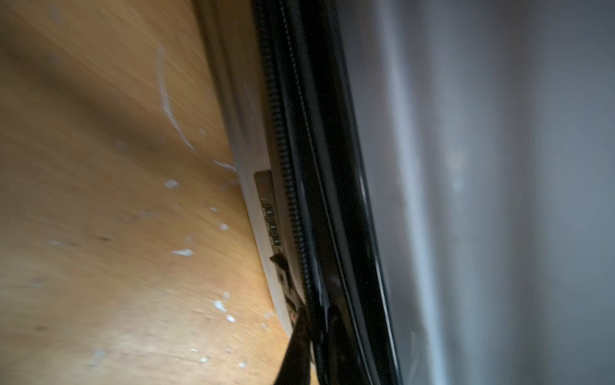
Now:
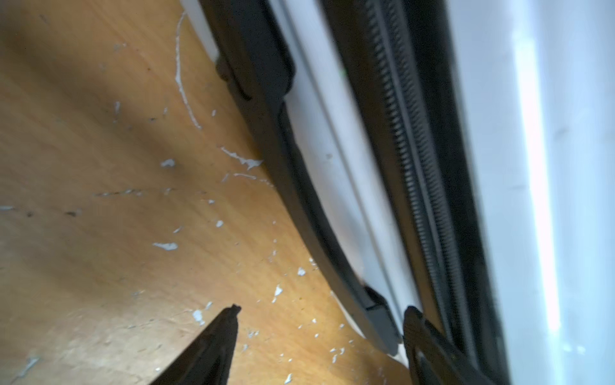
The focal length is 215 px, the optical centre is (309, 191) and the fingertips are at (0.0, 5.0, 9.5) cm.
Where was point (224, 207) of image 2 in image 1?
[226, 212]
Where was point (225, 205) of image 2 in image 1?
[226, 210]
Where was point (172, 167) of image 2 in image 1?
[175, 186]
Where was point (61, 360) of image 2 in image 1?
[119, 350]
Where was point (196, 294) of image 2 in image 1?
[214, 287]
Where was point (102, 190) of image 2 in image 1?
[123, 216]
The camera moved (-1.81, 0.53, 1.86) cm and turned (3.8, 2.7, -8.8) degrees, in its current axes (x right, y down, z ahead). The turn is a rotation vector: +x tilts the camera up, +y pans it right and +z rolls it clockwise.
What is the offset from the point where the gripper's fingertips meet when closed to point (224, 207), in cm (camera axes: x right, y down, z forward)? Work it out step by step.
Match in image 1: (226, 212)
Lens distortion: small
Without the rotation = (226, 212) rotated by (-3.8, -2.7, 8.8) degrees = (210, 213)
Parallax in x = 210 − 224 = -14 px
Pixels from centre = 210 − 309 = -99 px
Depth = (focal length × move right − pixels from centre × move ahead) ÷ parallax = (215 × (-1.81) − (-99) × 1.86) ÷ (-14) = (-389.15 − (-184.14)) ÷ (-14) = -205.01 ÷ (-14) = 14.6 cm
Right of the camera = (x − centre x) × depth ÷ focal length = (224 − 309) × 14.6 ÷ 215 = -5.8 cm
Down from the camera = (y − centre y) × depth ÷ focal length = (207 − 191) × 14.6 ÷ 215 = 1.1 cm
Offset = (right, down, depth) − fingertips = (-5.8, 1.1, 14.6) − (0.0, 5.0, 9.5) = (-5.8, -3.9, 5.1) cm
Is that point where the fingertips would close? no
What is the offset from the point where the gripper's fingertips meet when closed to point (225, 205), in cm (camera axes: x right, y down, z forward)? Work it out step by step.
Match in image 1: (226, 210)
Lens distortion: small
Without the rotation = (226, 210) rotated by (-3.8, -2.7, 8.8) degrees = (211, 211)
Parallax in x = 211 − 225 = -14 px
Pixels from centre = 211 − 309 = -98 px
Depth = (focal length × move right − pixels from centre × move ahead) ÷ parallax = (215 × (-1.81) − (-98) × 1.86) ÷ (-14) = (-389.15 − (-182.28)) ÷ (-14) = -206.87 ÷ (-14) = 14.8 cm
Right of the camera = (x − centre x) × depth ÷ focal length = (225 − 309) × 14.8 ÷ 215 = -5.8 cm
Down from the camera = (y − centre y) × depth ÷ focal length = (205 − 191) × 14.8 ÷ 215 = 1.0 cm
Offset = (right, down, depth) − fingertips = (-5.8, 1.0, 14.8) − (0.0, 5.0, 9.5) = (-5.8, -4.0, 5.3) cm
Is that point where the fingertips would close? no
